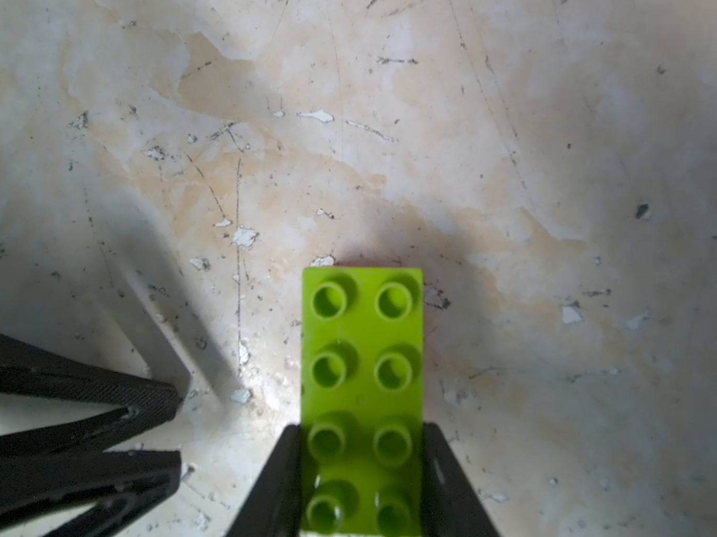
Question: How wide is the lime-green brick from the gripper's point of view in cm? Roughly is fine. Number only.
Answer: 3

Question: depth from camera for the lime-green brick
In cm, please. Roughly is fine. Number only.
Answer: 8

